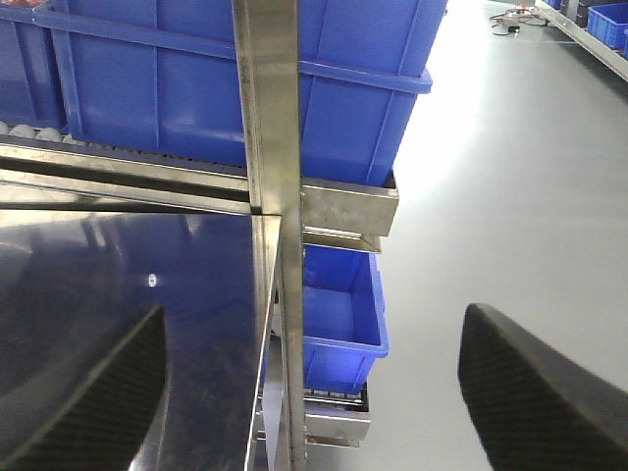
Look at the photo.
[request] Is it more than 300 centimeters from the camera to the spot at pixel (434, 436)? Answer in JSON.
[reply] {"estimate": false}
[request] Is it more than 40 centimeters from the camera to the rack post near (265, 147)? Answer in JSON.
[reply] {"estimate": true}
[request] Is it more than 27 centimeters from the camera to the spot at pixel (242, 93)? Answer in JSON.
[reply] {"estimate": true}
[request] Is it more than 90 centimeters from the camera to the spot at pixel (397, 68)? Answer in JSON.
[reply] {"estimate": false}
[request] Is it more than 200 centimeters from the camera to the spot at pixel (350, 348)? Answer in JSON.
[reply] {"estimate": false}
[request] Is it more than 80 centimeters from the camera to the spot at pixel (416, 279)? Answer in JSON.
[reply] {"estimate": true}
